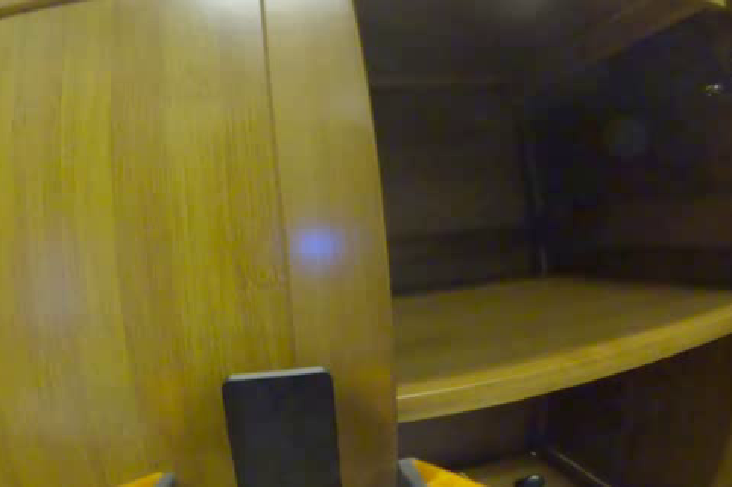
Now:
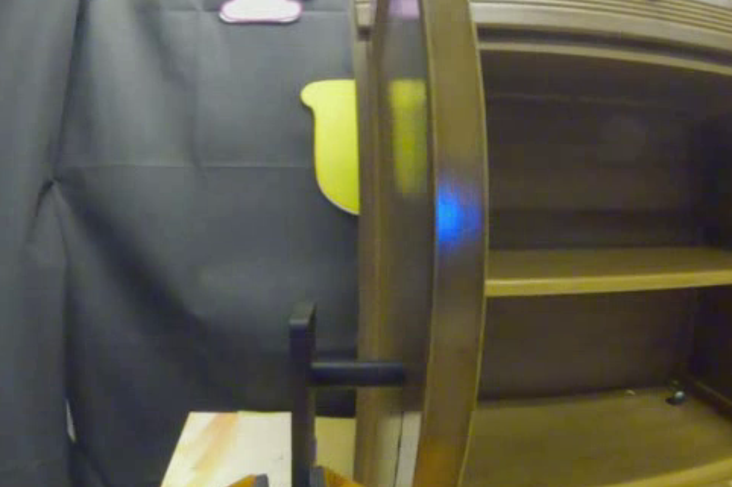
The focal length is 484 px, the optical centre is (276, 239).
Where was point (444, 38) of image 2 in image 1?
moved
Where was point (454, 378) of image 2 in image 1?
moved
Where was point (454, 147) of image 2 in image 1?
moved
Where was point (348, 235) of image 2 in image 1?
hidden
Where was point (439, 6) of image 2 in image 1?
moved
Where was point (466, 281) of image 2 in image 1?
moved
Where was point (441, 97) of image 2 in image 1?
moved
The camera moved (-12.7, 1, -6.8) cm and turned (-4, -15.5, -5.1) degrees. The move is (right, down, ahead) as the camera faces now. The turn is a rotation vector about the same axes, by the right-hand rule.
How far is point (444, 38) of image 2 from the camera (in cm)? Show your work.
Same point in image 1: it moved, so can't triangulate
Depth ≈ 8.8 cm
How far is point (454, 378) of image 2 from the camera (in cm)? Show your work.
Same point in image 1: it moved, so can't triangulate
Depth ≈ 9.4 cm
